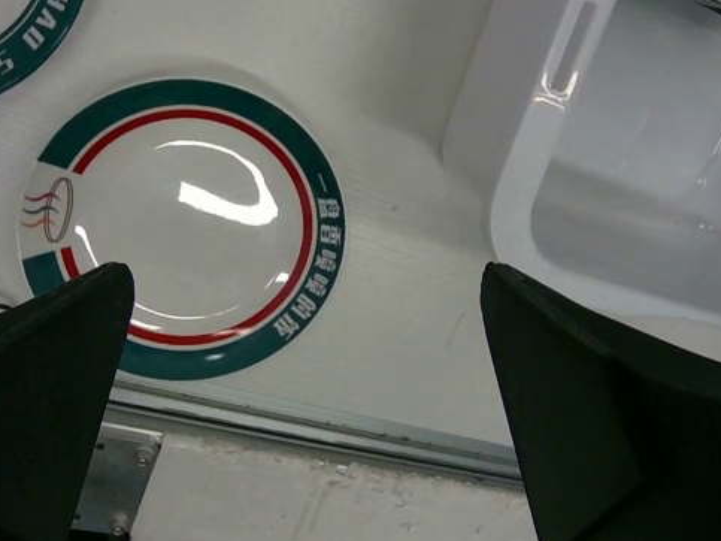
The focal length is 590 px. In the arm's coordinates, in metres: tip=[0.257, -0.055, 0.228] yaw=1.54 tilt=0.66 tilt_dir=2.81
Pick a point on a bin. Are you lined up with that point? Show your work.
Bin: pixel (660, 150)
Spot straight below the gripper: (238, 144)
Error right in the image ≈ 0.312 m
Error up in the image ≈ -0.016 m
Image right, in the arm's axes = (cos(yaw), sin(yaw)) = (cos(1.54), sin(1.54)) = (0.031, 1.000)
Image up, in the arm's axes = (-sin(yaw), cos(yaw)) = (-1.000, 0.031)
Move = error right * image right + error up * image up = 0.312 * (0.031, 1.000) + (-0.016) * (-1.000, 0.031) = (0.026, 0.312) m
New position = tip + move = (0.257, -0.055) + (0.026, 0.312) = (0.283, 0.257) m
Distance to move = sqrt(0.026^2 + 0.312^2) = 0.313 m
Lined up (within 0.02 m)? 0.313 >= 0.02, so no
